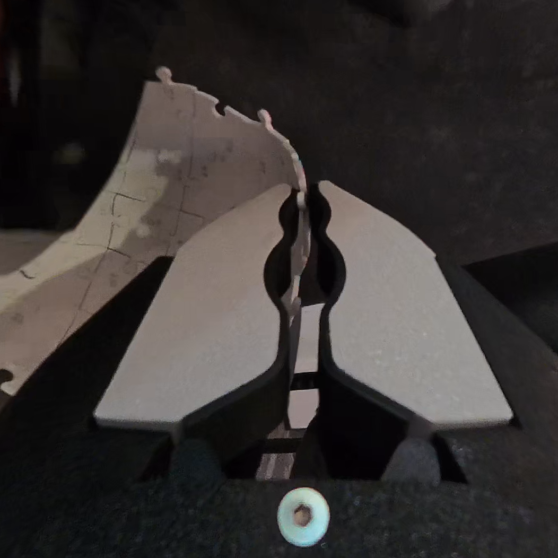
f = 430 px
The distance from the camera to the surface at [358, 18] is 19.6 cm.
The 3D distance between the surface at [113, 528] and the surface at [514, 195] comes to 25.1 cm.
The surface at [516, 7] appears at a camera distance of 18.2 cm.
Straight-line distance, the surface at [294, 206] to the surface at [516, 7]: 17.1 cm.
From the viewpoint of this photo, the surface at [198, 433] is 6.8 cm away.
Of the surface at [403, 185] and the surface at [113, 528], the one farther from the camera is the surface at [403, 185].
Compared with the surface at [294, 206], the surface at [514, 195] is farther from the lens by 12.0 cm.
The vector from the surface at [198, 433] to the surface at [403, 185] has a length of 21.3 cm.
